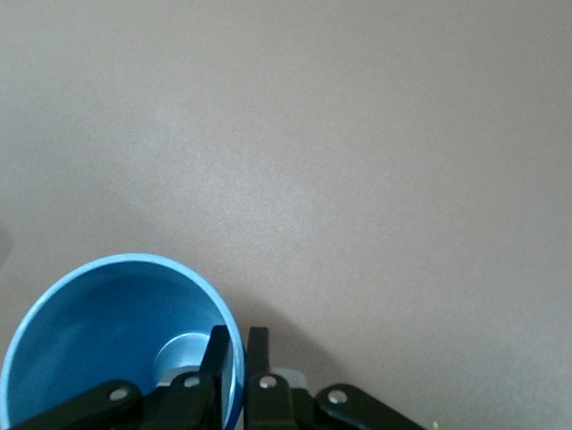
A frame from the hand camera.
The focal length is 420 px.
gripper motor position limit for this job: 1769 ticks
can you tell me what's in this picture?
a black gripper is at the rim of a blue cup on a plain greyish surface.

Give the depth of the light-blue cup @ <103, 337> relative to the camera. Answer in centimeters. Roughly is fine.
18 cm.

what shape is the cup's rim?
round

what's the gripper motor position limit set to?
1769 ticks

